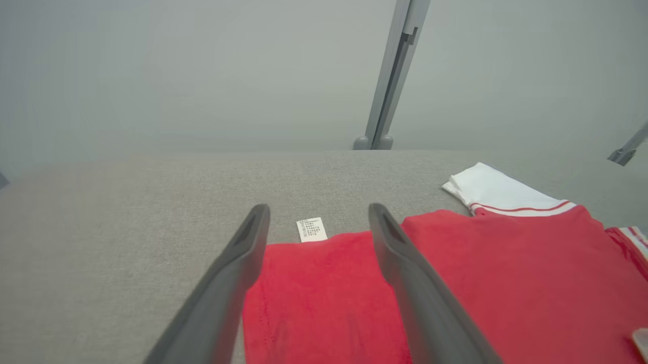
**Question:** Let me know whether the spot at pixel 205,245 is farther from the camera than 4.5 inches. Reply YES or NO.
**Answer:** YES

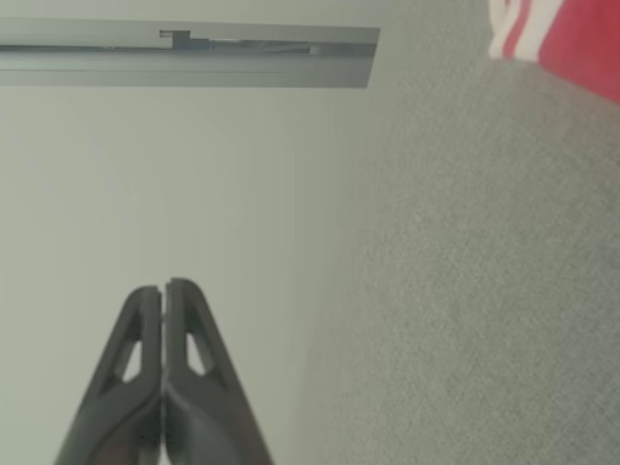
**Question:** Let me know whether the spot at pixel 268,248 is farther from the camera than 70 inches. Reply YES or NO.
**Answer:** NO

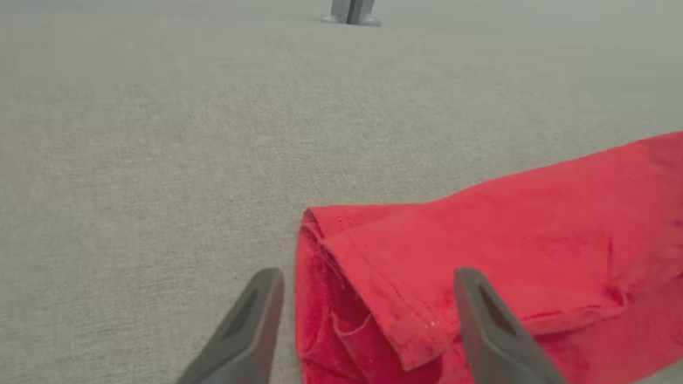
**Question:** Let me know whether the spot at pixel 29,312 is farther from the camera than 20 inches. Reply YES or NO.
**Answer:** NO

